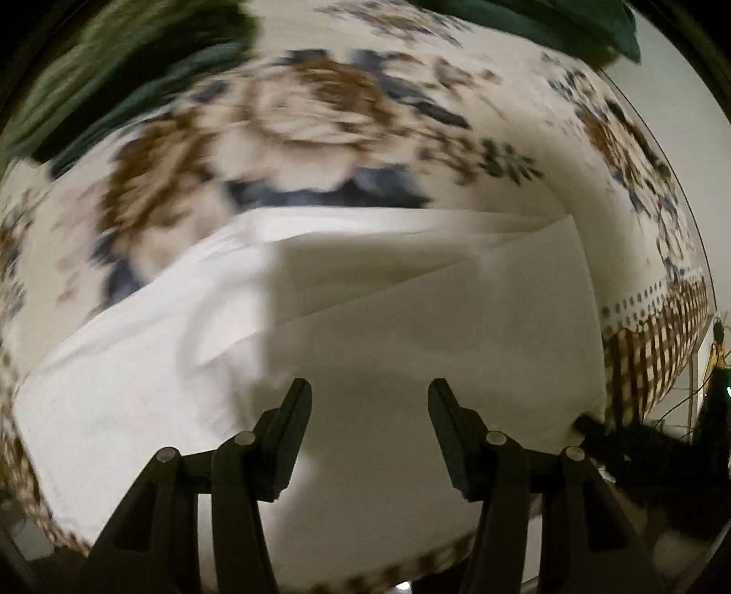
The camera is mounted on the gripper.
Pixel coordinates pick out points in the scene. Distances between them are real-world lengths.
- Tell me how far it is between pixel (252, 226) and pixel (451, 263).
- 13.3 cm
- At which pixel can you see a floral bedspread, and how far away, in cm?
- (297, 136), 18.5 cm
